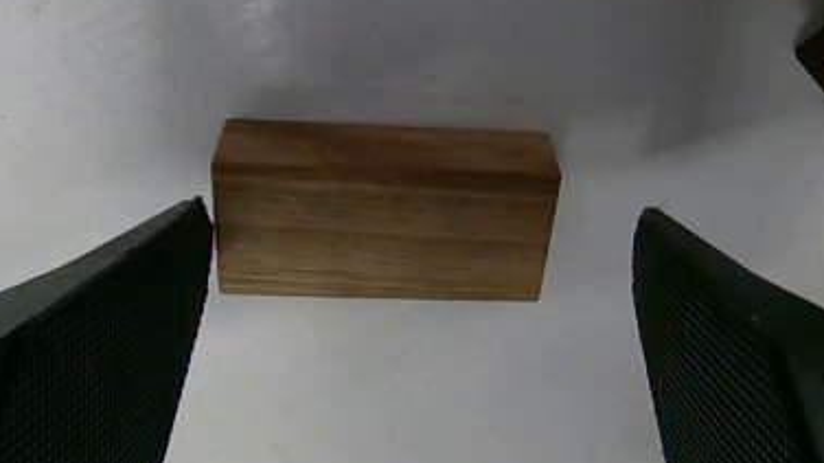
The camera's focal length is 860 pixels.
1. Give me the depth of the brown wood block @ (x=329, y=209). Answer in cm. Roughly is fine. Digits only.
15
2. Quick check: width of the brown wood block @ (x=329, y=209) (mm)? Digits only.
31
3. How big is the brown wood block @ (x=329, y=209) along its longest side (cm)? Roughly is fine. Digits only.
6
